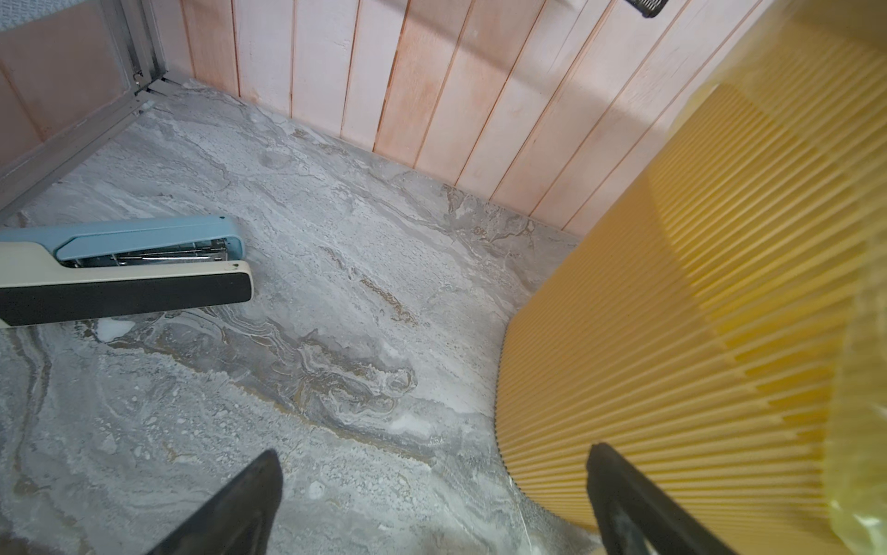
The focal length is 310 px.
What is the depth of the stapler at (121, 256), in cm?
21.3
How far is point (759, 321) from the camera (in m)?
0.112
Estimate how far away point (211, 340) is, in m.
0.240
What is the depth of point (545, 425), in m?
0.222
